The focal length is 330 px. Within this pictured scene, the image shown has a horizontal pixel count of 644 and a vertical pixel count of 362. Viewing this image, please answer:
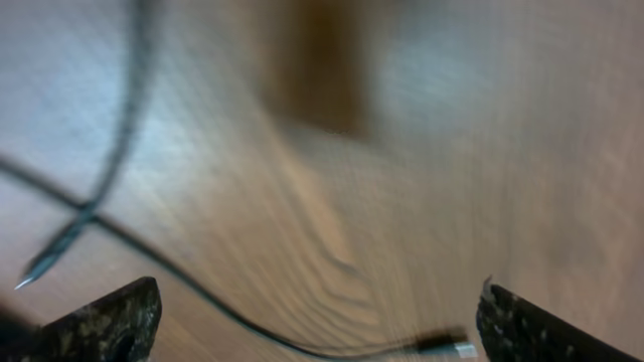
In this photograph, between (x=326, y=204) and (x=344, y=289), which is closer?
(x=326, y=204)

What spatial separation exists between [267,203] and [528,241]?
145 millimetres

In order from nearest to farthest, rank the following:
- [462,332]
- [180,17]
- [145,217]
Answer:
[180,17]
[145,217]
[462,332]

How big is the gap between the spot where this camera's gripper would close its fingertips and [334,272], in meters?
0.093

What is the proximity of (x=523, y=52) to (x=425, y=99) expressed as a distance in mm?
39

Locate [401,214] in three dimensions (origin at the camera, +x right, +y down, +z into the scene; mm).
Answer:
(40, 17, 164)

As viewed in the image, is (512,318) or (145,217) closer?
(512,318)

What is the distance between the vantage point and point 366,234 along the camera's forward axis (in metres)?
0.170

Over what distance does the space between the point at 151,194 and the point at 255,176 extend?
4.9 cm

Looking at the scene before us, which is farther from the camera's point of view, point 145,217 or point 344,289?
point 344,289

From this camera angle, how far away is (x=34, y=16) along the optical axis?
0.353 ft

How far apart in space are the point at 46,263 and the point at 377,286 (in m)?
0.182

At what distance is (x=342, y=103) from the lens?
128 mm

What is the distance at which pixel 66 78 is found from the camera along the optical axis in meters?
0.118

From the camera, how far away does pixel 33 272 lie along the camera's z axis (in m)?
0.175

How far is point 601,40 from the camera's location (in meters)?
0.120

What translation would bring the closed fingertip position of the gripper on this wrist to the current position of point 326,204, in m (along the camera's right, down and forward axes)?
(0.003, -0.023, 0.063)

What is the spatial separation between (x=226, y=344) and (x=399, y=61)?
210mm

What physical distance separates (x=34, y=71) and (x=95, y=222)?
73 mm

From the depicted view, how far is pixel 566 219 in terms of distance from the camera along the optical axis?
172 millimetres

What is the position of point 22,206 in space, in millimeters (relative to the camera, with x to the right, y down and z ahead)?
(-140, 12, 151)

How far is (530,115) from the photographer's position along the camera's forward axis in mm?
136

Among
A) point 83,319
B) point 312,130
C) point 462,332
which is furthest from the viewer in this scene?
point 462,332

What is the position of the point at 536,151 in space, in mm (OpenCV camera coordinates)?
(96, -14, 146)

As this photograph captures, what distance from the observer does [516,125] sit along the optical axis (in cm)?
13.8

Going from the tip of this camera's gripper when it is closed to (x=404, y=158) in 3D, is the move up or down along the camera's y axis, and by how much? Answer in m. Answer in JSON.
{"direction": "up", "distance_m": 0.044}

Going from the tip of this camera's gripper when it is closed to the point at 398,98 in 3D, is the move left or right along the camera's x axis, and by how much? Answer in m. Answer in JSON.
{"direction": "right", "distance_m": 0.031}
